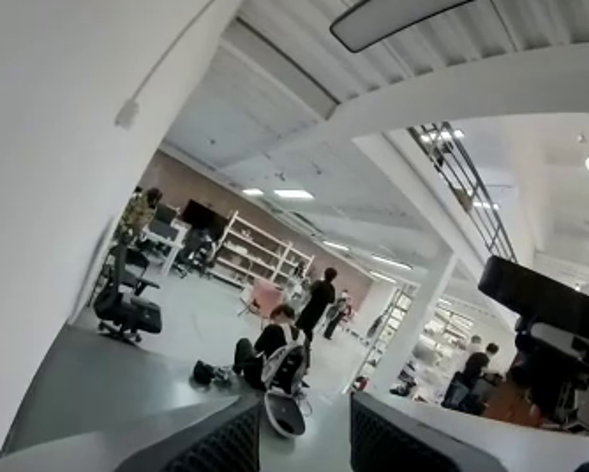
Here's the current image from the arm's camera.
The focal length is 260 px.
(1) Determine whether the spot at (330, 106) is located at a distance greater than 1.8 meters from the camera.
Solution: Yes.
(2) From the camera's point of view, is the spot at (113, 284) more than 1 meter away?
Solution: Yes.
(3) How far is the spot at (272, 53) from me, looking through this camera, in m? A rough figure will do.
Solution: 2.0 meters.
